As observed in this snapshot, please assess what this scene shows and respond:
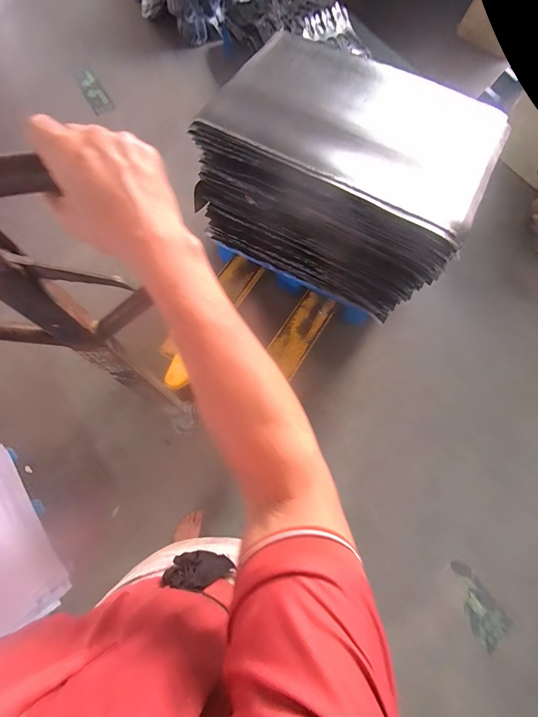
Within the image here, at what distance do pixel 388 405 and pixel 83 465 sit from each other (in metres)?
1.372

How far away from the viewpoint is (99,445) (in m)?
1.374

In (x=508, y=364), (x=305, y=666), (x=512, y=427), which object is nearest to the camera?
(x=305, y=666)

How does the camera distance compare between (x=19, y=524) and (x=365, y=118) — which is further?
(x=19, y=524)

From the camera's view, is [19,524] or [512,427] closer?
[19,524]

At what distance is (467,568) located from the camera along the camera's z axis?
1.115 m

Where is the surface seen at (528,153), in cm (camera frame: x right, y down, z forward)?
(144.5, -114.2, 172.4)

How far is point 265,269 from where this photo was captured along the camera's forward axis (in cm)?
140.5

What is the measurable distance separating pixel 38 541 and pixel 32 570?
0.303 ft

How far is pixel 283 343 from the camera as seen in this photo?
1.307m

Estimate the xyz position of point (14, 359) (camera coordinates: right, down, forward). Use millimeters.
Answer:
(-1196, 5, 1452)

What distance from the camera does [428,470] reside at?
4.102 feet

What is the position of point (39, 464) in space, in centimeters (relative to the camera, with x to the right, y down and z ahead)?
(-97.9, 45.4, 131.9)

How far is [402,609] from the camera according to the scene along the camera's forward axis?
101.8 cm

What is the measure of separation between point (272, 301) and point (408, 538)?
1.104 m

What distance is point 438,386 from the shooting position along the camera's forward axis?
1436 mm

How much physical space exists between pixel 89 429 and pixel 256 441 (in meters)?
1.416

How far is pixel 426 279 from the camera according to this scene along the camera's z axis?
3.390 feet

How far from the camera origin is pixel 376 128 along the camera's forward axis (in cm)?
103.0

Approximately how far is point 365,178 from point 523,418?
3.909 ft

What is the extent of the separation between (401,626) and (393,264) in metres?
1.191

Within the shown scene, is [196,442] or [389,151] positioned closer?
[389,151]

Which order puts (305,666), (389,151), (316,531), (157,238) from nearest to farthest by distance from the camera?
(305,666) → (316,531) → (157,238) → (389,151)
